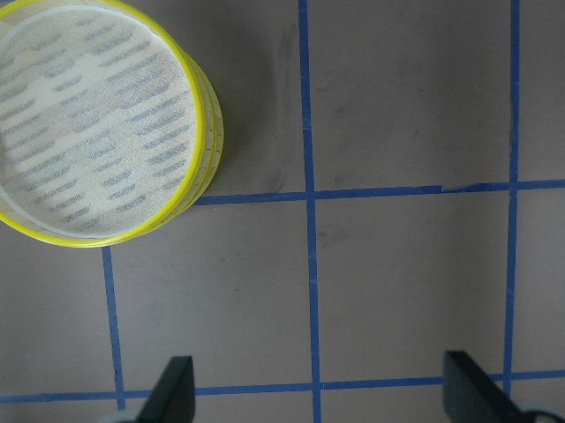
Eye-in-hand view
Q: what depth is the spot at (x=77, y=243) at
(Unit: centimetres)
A: 34.6 cm.
Q: If you measured from the camera, how much farther would the spot at (x=207, y=269) be than the spot at (x=473, y=394) (centimetres)?
A: 36.3 cm.
Q: depth from camera for the spot at (x=185, y=400)
(Unit: centimetres)
A: 13.2 cm.
